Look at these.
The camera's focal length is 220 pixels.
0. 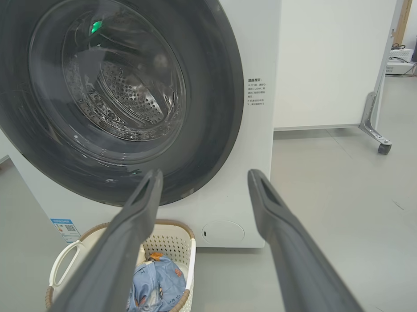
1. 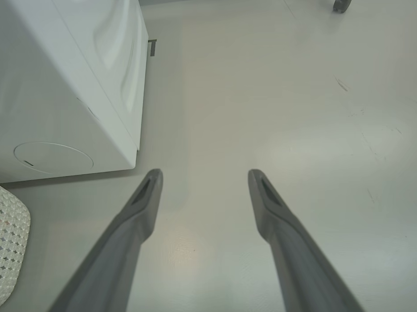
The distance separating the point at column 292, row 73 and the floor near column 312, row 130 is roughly 0.175 m.
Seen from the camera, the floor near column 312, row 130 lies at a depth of 0.460 m.
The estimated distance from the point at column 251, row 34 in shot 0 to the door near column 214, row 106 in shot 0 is 0.115 m.
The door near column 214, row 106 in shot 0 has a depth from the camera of 0.353 m.
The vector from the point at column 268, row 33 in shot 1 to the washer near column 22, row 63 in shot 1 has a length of 0.625 m.
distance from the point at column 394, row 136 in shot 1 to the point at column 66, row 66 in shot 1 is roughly 0.562 m
